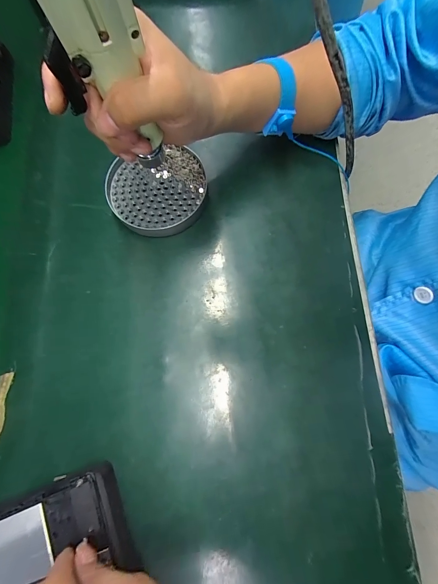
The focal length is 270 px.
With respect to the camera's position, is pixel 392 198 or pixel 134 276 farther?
pixel 392 198

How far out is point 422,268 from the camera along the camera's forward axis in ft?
1.038

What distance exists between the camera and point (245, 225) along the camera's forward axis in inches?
12.59

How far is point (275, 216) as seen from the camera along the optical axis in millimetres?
323

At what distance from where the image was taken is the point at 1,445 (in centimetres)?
26.8

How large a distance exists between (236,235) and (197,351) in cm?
13.7

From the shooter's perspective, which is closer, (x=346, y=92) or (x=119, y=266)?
(x=346, y=92)

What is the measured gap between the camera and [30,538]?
23.1 cm

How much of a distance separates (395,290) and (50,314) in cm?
40.3

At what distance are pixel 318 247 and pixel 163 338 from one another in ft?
0.648

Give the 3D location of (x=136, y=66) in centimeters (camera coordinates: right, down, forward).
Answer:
(-5.2, -14.1, 16.9)

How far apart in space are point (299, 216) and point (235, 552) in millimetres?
334

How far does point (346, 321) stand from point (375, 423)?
10.0cm

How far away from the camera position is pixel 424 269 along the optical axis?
1.029 feet

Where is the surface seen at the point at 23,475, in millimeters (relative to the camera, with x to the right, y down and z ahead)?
(-180, 168, 258)

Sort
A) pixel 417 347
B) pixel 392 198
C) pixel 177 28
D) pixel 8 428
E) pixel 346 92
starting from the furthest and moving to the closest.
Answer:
pixel 392 198
pixel 177 28
pixel 417 347
pixel 8 428
pixel 346 92

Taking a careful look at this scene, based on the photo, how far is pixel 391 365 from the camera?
1.088 ft

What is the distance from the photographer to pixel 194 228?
1.047 feet

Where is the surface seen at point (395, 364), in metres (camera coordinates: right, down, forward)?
(0.210, 0.086, 0.328)

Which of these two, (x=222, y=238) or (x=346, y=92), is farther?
(x=222, y=238)

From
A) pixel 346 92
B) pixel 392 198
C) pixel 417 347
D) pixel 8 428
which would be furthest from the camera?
pixel 392 198

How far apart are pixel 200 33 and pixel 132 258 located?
0.353 m

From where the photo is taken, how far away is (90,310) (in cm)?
29.5
